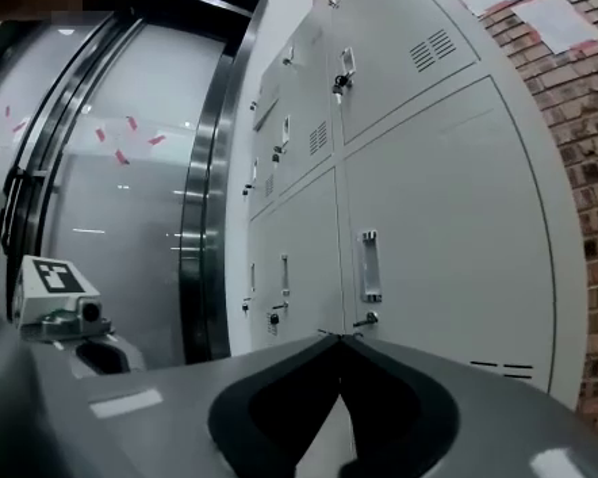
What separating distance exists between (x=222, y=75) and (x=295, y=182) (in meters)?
1.27

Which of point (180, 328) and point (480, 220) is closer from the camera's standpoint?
point (480, 220)

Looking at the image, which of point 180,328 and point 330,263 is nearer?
point 330,263

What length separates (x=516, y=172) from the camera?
133mm

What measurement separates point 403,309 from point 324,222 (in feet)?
0.79

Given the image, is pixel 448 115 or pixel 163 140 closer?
pixel 448 115

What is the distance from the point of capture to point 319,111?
1.565 ft

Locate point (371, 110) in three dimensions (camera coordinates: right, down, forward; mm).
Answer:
(123, -237, 321)

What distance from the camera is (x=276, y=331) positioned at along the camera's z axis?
598mm

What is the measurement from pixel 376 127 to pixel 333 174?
12.9 cm

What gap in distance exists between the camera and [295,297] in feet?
1.66

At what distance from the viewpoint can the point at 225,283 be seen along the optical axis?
0.86m

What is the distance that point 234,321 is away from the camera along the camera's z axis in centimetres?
83.4

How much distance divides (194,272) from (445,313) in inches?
39.30

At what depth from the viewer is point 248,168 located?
981mm

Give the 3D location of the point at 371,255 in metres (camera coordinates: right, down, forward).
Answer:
(0.113, 0.026, 0.305)

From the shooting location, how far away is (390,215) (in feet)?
0.91

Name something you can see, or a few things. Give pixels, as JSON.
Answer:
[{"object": "papers", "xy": [559, 23]}]
